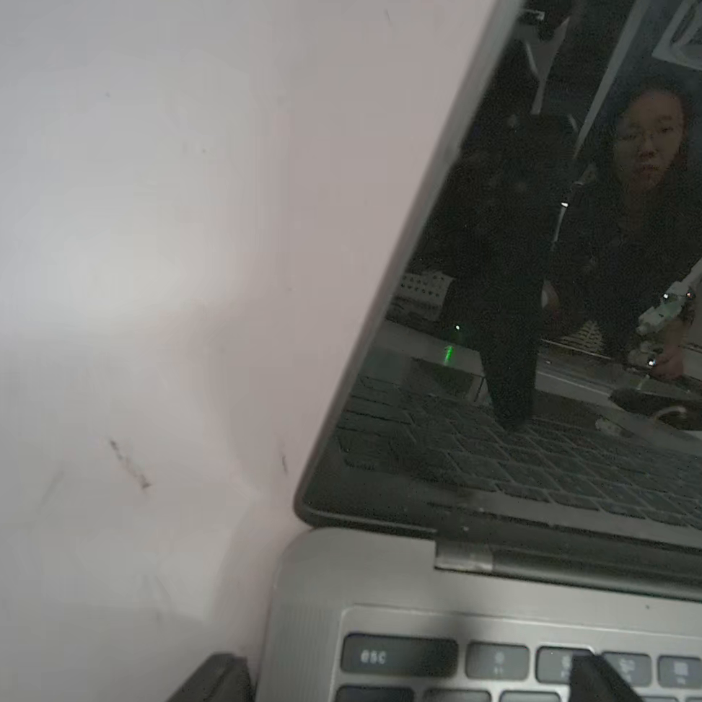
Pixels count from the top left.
<question>The distance from the gripper fingertips to the laptop is what, in cm? A rough figure will do. Spell it out.</question>
<answer>two centimetres</answer>
